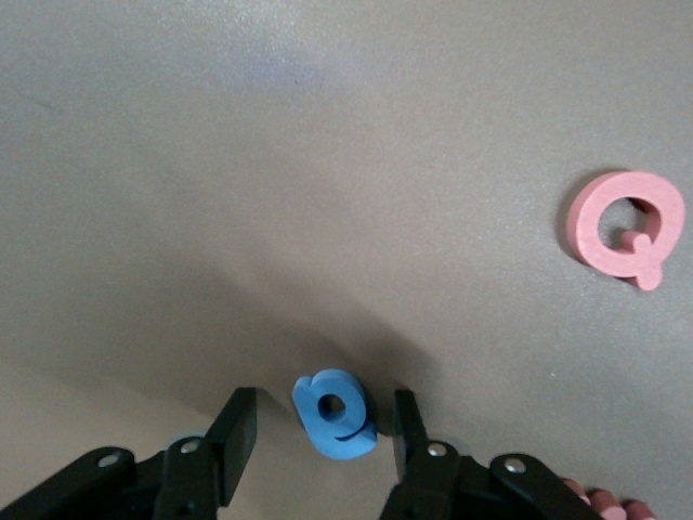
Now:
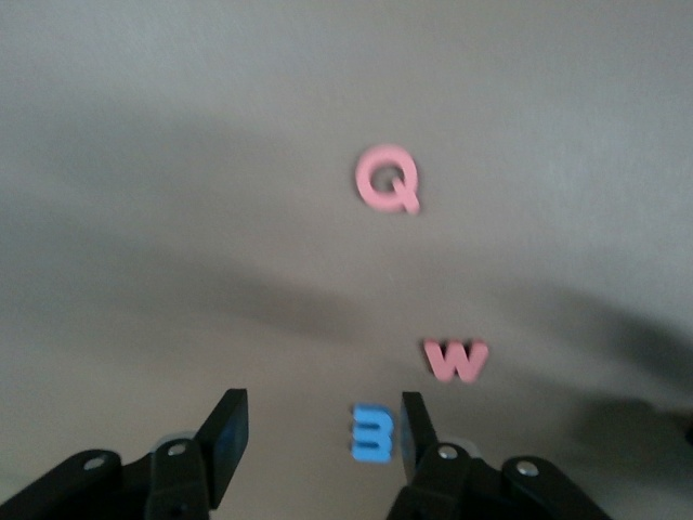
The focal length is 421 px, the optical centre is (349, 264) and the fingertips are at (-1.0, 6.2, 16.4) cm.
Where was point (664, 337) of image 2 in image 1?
out of view
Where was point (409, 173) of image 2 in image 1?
[669, 221]
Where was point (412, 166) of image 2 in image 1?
[677, 210]
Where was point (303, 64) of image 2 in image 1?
out of view
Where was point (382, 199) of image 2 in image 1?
[606, 255]
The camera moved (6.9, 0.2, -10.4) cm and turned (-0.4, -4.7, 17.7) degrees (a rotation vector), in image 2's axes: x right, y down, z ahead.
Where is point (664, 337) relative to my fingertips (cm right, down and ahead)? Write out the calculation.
Match in image 1: out of view, so can't triangulate
Estimated depth ≈ 24.1 cm
Right of the camera ≈ 18.2 cm
Down from the camera ≈ 4.2 cm
From the fingertips = (right, down, depth) - fingertips = (18.2, 4.2, 24.1) - (-1.0, 6.2, 16.4) = (19.2, -2.0, 7.7) cm
Between the fingers? no
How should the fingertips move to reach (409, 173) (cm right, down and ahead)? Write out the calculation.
Match in image 1: (669, 221)
Lens distortion: small
With the camera's turn undone = (669, 221) rotated by (0.4, 4.7, -17.7) degrees = (696, 108)
Disparity in x = 696 - 409 = 287 px
Pixels from centre = 696 - 349 = 347 px
Depth = (focal length × move right - pixels from centre × move ahead) / disparity = (421 × 6.9 - 347 × (-10.4)) / 287 = (2904.9 - (-3608.8)) / 287 = 6513.7 / 287 = 22.7 cm
Right of the camera = (x - centre x) × depth / focal length = (409 - 349) × 22.7 / 421 = 3.2 cm
Down from the camera = (y - centre y) × depth / focal length = (173 - 264) × 22.7 / 421 = -4.9 cm
From the fingertips = (right, down, depth) - fingertips = (3.2, -4.9, 22.7) - (-1.0, 6.2, 16.4) = (4.2, -11.1, 6.3) cm
Between the fingers? no
